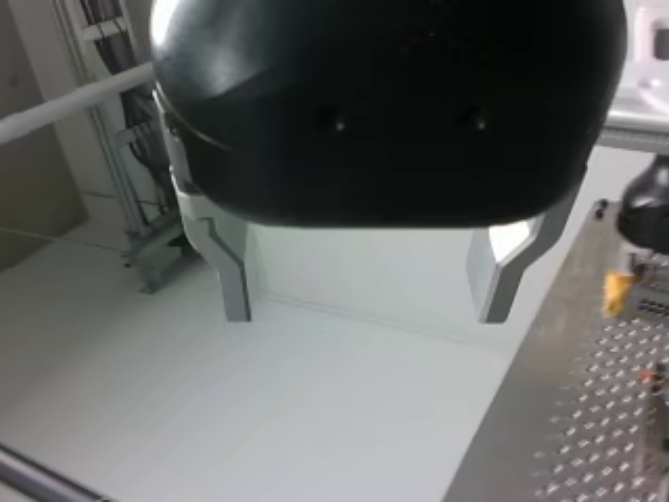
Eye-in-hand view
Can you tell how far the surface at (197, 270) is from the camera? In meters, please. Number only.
2.21
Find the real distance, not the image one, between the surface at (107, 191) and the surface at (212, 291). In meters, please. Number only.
0.80
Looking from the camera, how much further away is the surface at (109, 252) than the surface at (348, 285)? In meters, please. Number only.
0.64
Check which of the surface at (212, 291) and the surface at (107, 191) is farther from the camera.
surface at (107, 191)
